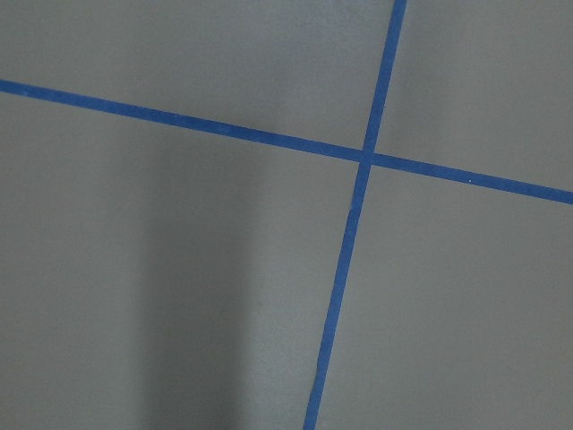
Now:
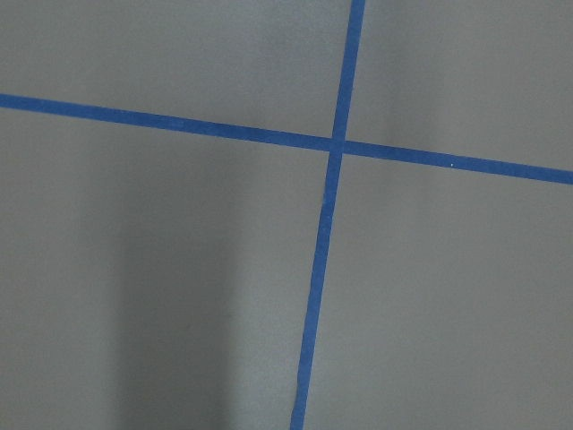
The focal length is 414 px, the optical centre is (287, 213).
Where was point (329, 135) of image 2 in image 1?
[360, 147]
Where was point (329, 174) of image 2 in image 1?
[358, 182]
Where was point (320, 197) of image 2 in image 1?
[348, 203]
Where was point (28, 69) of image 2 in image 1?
[95, 72]
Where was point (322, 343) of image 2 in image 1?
[341, 334]
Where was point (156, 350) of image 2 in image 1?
[192, 330]
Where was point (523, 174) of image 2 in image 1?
[535, 193]
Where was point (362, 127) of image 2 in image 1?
[390, 142]
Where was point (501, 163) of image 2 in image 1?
[515, 182]
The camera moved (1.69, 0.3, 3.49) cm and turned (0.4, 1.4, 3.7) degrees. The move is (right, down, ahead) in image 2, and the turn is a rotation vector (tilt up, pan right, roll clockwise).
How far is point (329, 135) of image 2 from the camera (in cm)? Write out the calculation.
Same point in image 1: (360, 147)
Lens distortion: small
With the camera's turn undone = (360, 147) rotated by (-0.4, -1.4, -3.7) degrees = (345, 146)
Shift in x = 345 - 329 = 16 px
Pixels from centre = 345 - 287 = 58 px
Depth = (focal length * move right - pixels from centre * move ahead) / shift = (414 * 1.69 - 58 * 3.49) / 16 = (699.66 - 202.42) / 16 = 497.24 / 16 = 31.1 cm
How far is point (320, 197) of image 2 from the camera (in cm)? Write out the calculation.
Same point in image 1: (348, 203)
Lens distortion: small
With the camera's turn undone = (348, 203) rotated by (-0.4, -1.4, -3.7) degrees = (337, 202)
Shift in x = 337 - 320 = 17 px
Pixels from centre = 337 - 287 = 50 px
Depth = (focal length * move right - pixels from centre * move ahead) / shift = (414 * 1.69 - 50 * 3.49) / 17 = (699.66 - 174.5) / 17 = 525.16 / 17 = 30.9 cm
